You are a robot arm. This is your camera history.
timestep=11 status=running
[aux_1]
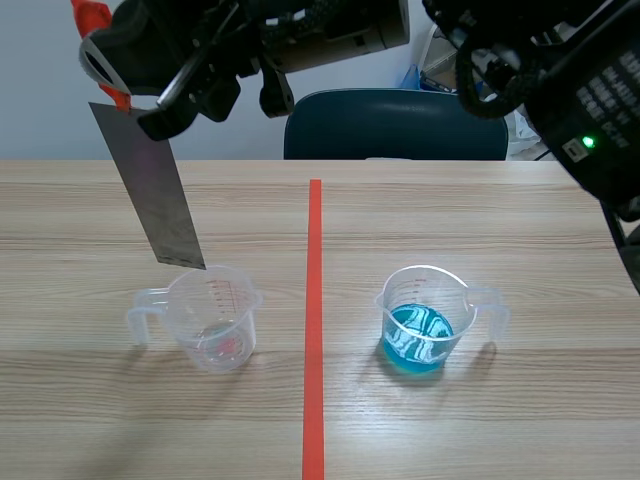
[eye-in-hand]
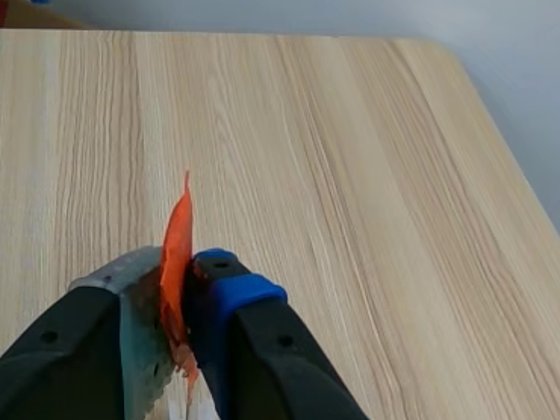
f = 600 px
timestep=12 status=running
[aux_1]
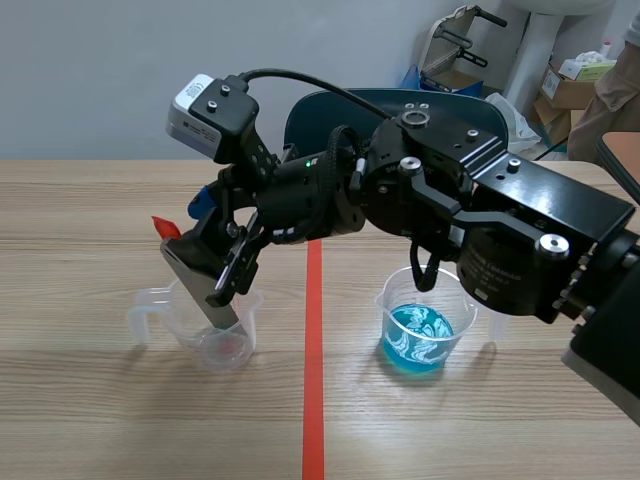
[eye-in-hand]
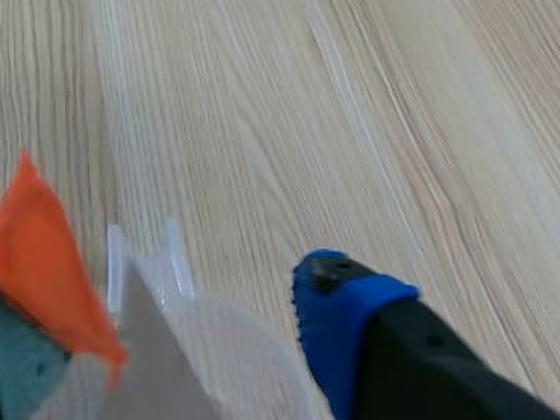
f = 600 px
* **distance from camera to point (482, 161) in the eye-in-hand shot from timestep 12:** 358 mm
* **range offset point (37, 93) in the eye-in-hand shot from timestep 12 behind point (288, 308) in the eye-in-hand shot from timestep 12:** 54 mm
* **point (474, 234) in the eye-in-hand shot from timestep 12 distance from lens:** 331 mm
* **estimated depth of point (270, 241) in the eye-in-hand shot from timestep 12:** 314 mm
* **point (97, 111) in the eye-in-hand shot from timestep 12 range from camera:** 347 mm
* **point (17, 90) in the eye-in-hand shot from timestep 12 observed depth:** 349 mm
